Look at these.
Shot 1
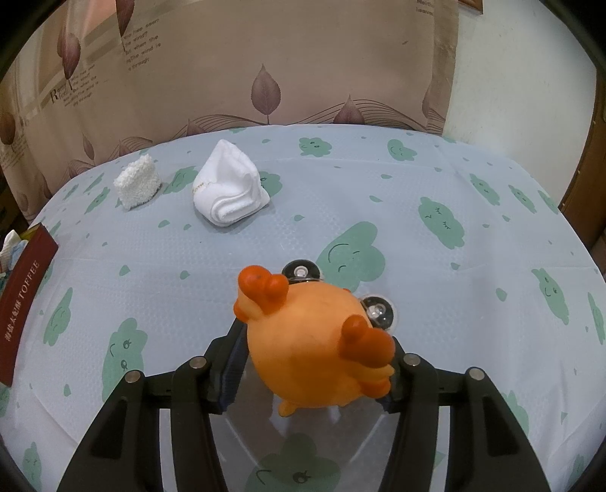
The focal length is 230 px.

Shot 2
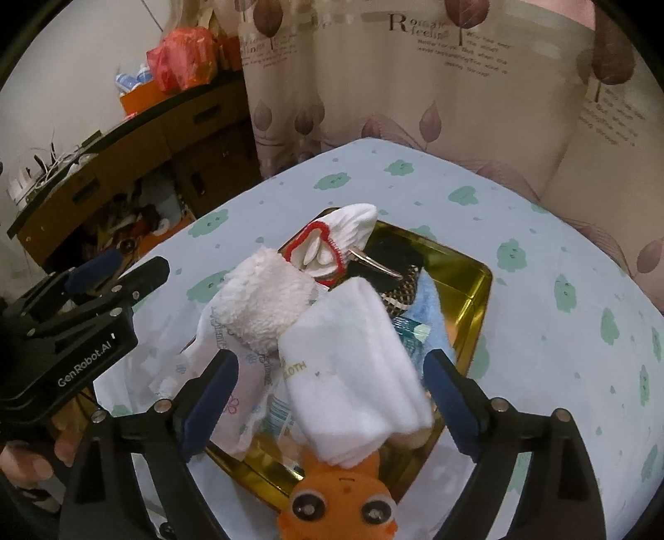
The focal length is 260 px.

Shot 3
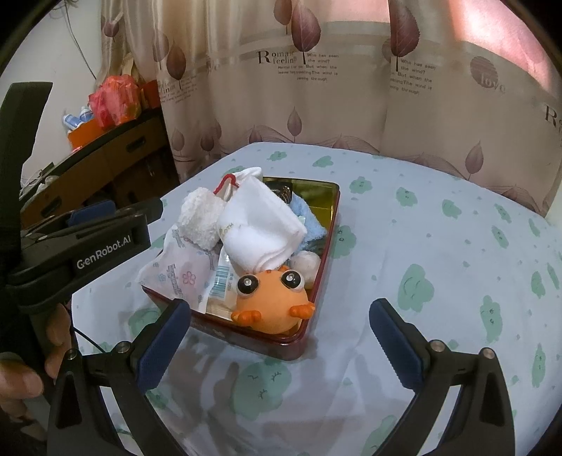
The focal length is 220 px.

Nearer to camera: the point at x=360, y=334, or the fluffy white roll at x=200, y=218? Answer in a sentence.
It's the point at x=360, y=334.

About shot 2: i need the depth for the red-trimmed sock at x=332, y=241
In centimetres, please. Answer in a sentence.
The depth is 18.9 cm.

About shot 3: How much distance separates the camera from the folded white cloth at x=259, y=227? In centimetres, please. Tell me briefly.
Maybe 18.5 cm.

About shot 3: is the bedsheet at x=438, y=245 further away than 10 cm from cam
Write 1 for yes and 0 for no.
1

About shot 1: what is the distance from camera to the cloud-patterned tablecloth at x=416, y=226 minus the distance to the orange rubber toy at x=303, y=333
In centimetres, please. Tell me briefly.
11.5 cm behind.

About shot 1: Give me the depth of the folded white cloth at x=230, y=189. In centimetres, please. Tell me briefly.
Somewhere near 17.8 cm.

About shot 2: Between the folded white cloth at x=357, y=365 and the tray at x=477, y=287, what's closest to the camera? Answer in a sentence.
Pretty sure it's the folded white cloth.

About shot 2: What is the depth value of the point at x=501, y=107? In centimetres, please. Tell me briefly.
Depth: 27.1 cm.

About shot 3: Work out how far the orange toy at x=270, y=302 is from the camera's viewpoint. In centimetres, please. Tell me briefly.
Maybe 13.2 cm.

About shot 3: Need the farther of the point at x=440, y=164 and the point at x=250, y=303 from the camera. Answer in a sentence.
The more distant is the point at x=440, y=164.

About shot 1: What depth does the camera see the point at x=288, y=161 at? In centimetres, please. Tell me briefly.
Depth: 26.9 cm.

